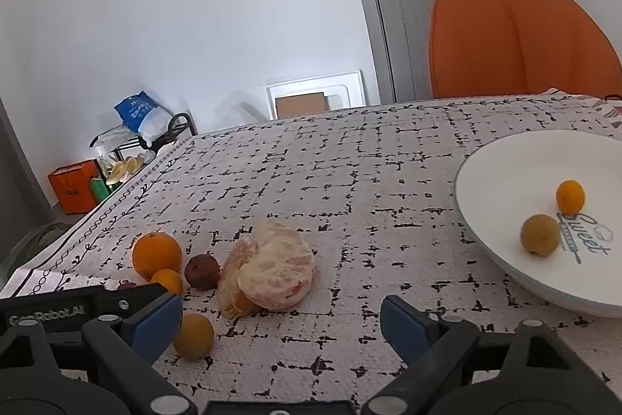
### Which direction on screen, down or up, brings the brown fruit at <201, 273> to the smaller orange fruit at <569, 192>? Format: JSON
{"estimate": "up"}

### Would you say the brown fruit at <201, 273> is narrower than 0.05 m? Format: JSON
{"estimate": true}

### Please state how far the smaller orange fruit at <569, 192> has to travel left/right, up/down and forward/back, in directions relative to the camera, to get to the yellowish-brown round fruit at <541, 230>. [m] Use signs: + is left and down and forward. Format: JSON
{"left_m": 0.047, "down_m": 0.025, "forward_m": -0.021}

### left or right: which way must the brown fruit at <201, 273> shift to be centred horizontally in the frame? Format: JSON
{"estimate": "right"}

